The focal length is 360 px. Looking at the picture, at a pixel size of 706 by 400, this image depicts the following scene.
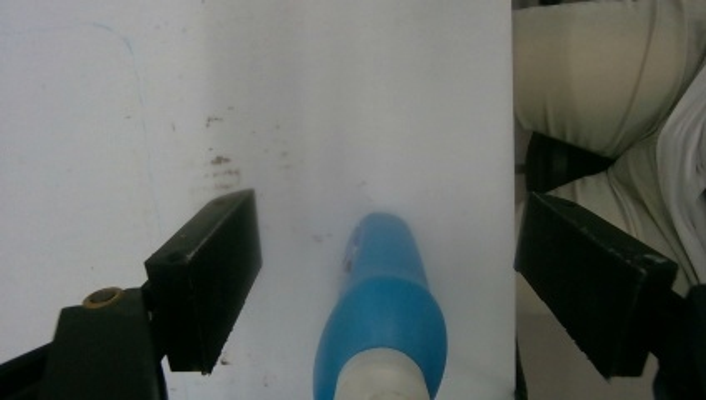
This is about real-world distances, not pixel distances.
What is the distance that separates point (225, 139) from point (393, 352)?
0.237 m

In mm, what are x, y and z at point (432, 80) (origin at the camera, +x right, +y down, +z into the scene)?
(61, -93, 281)

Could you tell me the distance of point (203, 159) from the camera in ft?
0.982

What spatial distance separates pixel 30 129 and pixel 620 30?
0.566 m

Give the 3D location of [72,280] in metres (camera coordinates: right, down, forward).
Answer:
(-0.252, 0.072, 0.320)

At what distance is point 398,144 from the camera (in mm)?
289

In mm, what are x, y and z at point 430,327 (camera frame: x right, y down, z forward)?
(30, 50, 143)

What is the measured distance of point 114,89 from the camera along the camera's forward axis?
29.5 cm

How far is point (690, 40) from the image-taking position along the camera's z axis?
354 millimetres

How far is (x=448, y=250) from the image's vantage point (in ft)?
0.982

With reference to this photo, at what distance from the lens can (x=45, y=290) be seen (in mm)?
323

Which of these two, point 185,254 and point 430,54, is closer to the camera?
point 185,254

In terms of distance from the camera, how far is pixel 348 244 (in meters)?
0.302

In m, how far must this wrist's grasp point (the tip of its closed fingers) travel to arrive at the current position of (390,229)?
0.138

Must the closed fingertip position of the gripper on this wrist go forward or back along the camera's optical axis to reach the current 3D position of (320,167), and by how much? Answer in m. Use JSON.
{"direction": "forward", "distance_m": 0.182}

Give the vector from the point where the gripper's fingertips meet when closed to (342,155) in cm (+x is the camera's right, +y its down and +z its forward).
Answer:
(-1.9, -4.3, 17.9)

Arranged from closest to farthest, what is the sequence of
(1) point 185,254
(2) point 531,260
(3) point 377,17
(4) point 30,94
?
(1) point 185,254, (2) point 531,260, (3) point 377,17, (4) point 30,94

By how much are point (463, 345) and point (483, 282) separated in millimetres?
59

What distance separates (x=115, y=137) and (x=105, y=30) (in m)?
0.085

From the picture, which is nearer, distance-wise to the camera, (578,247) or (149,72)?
(578,247)

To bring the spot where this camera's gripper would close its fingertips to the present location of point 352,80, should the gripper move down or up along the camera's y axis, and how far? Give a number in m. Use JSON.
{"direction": "up", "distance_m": 0.101}

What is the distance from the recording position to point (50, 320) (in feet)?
1.073

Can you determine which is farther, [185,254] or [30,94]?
[30,94]

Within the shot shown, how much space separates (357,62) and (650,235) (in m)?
0.370

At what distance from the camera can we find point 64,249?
1.039 feet

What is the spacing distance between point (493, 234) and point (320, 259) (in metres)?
0.145

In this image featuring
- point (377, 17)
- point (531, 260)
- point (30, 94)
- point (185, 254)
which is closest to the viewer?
point (185, 254)
